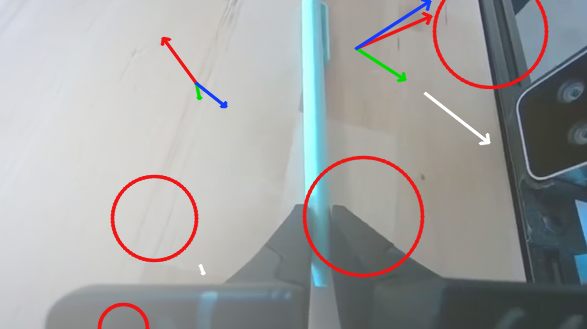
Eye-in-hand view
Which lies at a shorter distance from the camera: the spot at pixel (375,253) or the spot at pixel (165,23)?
I'd say the spot at pixel (375,253).
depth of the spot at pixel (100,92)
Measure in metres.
Estimated at 0.105 m.
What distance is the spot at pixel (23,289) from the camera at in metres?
Looks like 0.079 m.
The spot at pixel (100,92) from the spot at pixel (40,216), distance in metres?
Around 0.043 m, point to point.
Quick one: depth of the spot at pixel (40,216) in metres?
Looks like 0.087 m.
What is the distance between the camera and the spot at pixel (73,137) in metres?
I'd estimate 0.097 m.
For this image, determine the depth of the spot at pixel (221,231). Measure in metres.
It's 0.093 m away.
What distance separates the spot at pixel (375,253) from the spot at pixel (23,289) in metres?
Best guess: 0.088 m.
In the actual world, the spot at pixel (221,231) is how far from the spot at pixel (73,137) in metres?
Looks like 0.055 m.
